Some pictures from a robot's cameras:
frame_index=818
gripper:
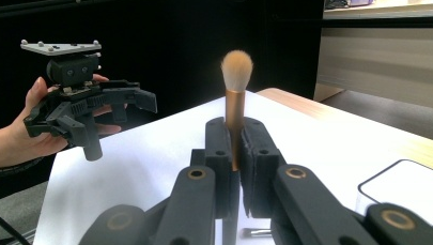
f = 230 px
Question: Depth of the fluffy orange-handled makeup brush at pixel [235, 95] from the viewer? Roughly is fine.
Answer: 9 cm

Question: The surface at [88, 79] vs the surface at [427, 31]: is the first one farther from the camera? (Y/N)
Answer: N

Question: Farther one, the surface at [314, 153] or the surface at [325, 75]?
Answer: the surface at [325, 75]

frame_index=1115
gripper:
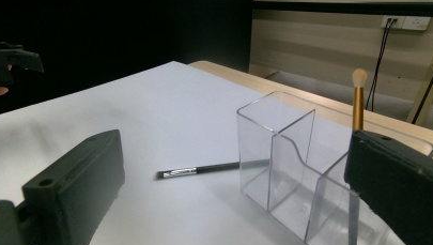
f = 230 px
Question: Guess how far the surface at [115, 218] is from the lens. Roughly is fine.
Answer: 24 cm

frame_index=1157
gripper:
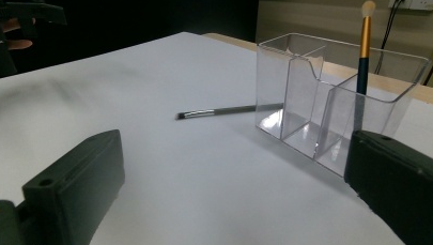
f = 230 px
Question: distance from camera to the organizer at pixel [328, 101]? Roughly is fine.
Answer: 19 cm

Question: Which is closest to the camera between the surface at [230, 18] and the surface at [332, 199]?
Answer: the surface at [332, 199]

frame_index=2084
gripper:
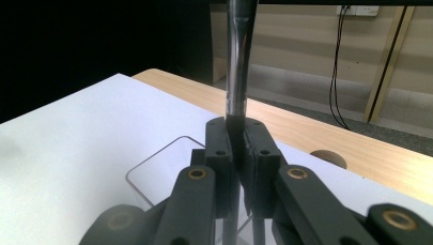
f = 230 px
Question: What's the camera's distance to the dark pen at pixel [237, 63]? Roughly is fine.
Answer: 9 cm

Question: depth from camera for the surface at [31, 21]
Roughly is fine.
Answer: 101 cm

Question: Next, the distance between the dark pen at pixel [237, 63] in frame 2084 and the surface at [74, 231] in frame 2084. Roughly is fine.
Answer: 27 cm

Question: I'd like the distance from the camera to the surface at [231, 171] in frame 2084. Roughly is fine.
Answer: 8 cm

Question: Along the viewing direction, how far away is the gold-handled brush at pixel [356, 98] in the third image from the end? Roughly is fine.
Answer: 18 cm

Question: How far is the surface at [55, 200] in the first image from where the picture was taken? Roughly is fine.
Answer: 37 cm

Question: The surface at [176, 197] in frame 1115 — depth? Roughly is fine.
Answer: 26 cm

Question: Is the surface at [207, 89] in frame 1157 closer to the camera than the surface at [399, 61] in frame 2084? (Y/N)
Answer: Y

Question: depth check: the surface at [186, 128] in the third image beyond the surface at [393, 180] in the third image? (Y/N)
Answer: Y

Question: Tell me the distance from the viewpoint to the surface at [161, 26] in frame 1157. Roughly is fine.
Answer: 110 cm

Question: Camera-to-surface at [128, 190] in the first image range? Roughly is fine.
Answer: 36 cm

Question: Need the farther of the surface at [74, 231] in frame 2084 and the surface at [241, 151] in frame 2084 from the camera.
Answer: the surface at [74, 231] in frame 2084

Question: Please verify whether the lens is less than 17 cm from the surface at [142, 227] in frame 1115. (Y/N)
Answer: N

